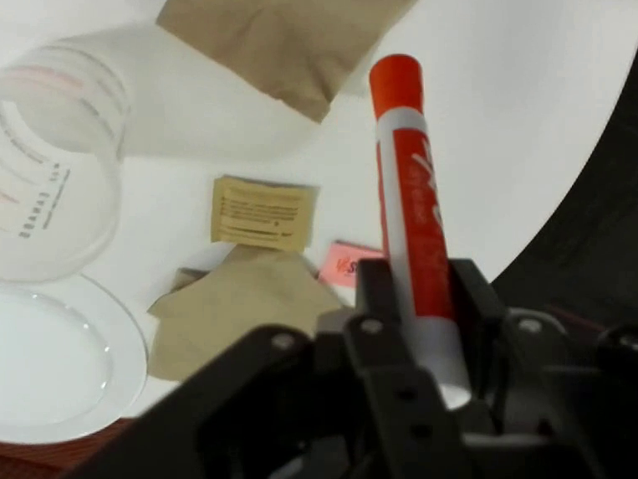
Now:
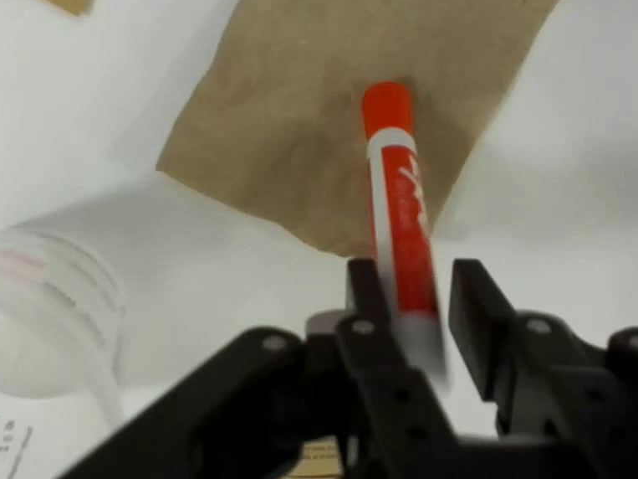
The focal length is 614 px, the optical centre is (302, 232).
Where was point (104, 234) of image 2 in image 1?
[121, 55]
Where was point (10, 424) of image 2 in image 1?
[56, 165]
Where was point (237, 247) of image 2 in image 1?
[209, 78]
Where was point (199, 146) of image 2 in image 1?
[187, 9]
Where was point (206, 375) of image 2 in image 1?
on the gripper
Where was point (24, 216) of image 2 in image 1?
[69, 35]
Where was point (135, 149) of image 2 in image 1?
[145, 1]
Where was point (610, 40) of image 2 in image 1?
out of view
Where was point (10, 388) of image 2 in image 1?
[57, 143]
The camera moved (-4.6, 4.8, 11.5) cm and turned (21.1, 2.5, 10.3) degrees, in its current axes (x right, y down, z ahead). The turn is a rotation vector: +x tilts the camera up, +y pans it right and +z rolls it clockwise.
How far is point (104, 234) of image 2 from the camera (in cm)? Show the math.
Match in image 1: (121, 55)
Lens distortion: small
Corrected for the turn = (121, 55) rotated by (-21.1, -2.5, -10.3) degrees = (88, 321)
Disparity in y = 321 − 234 = 87 px
Pixels from centre = 321 − 232 = 89 px
Depth = (focal length × move down − pixels from centre × move ahead) ÷ disparity = (614 × 4.8 − 89 × 11.5) ÷ 87 = (2947.2 − 1023.5) ÷ 87 = 1923.7 ÷ 87 = 22.1 cm
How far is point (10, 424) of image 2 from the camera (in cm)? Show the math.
Match in image 1: (56, 165)
Lens distortion: small
Corrected for the turn = (56, 165) rotated by (-21.1, -2.5, -10.3) degrees = (26, 446)
Disparity in y = 446 − 424 = 22 px
Pixels from centre = 446 − 232 = 214 px
Depth = (focal length × move down − pixels from centre × move ahead) ÷ disparity = (614 × 4.8 − 214 × 11.5) ÷ 22 = (2947.2 − 2461) ÷ 22 = 486.2 ÷ 22 = 22.1 cm
